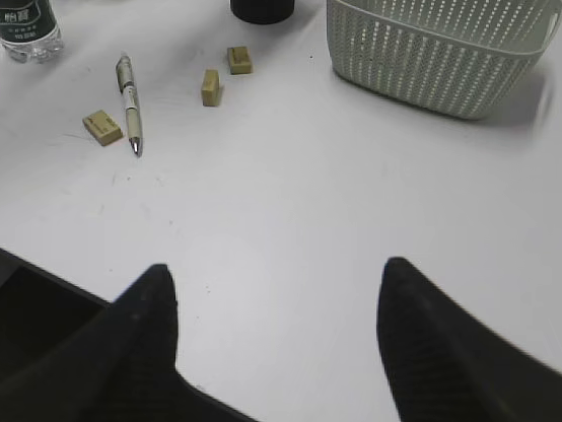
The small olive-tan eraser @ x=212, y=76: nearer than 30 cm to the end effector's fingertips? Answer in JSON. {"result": false}
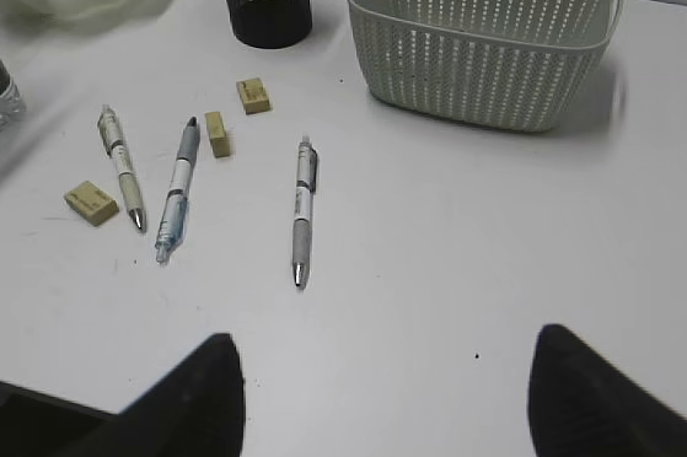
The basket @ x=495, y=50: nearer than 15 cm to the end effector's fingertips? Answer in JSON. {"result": false}
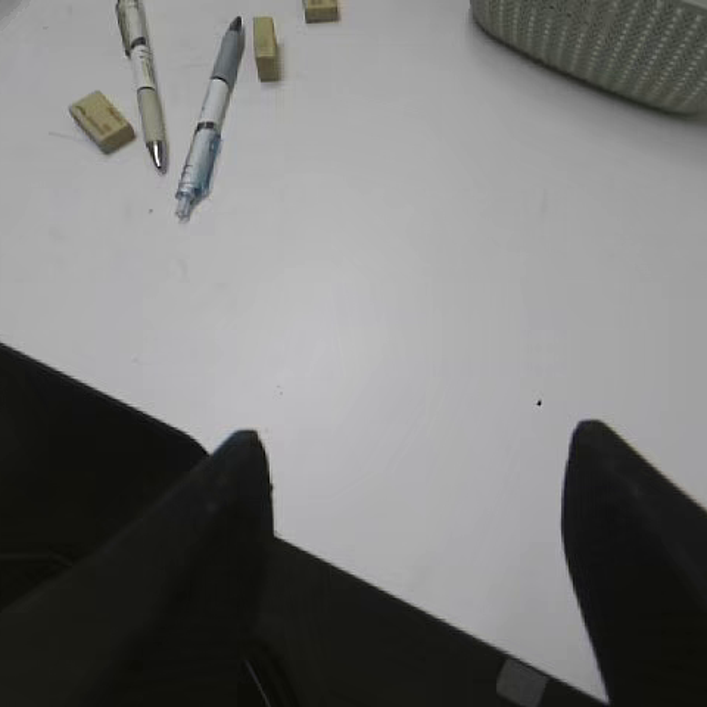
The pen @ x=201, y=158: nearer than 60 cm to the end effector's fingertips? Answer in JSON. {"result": true}
